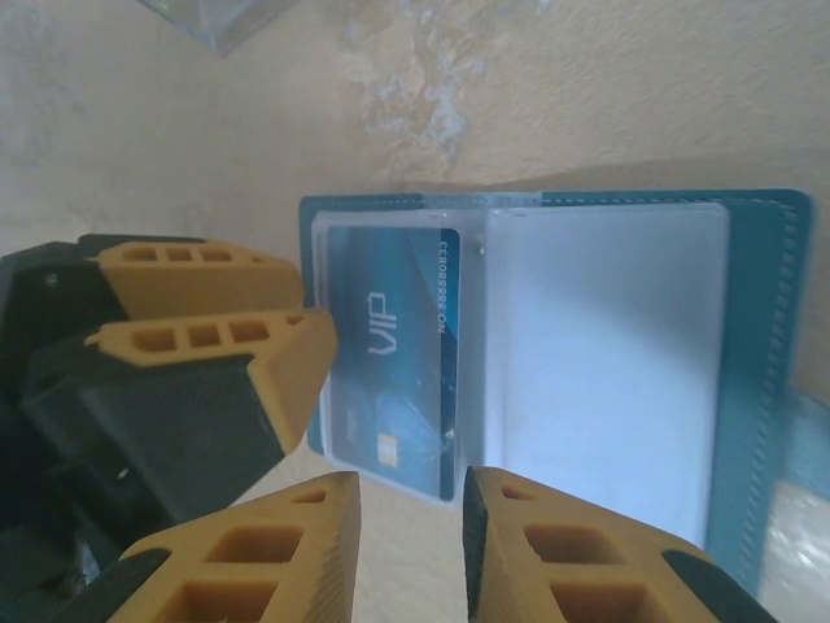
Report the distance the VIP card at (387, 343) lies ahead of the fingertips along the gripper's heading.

Roughly 7.6 cm ahead of the tips.

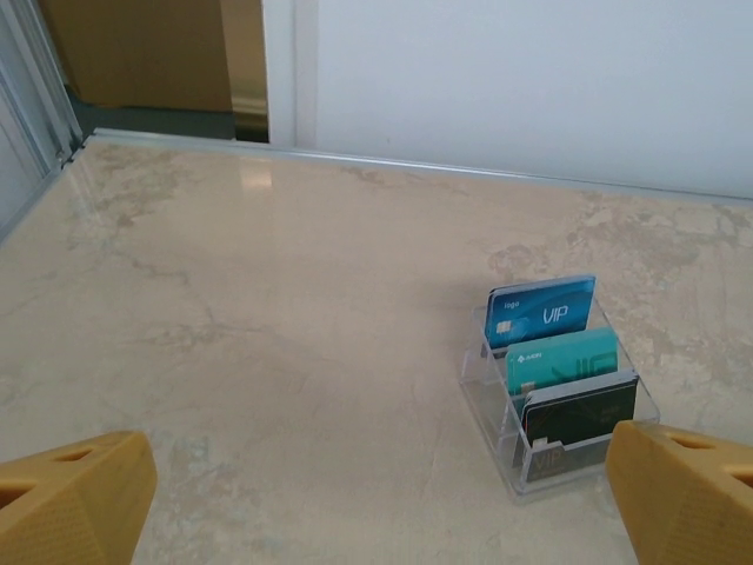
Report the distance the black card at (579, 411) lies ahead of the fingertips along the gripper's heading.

Roughly 16.2 cm ahead of the tips.

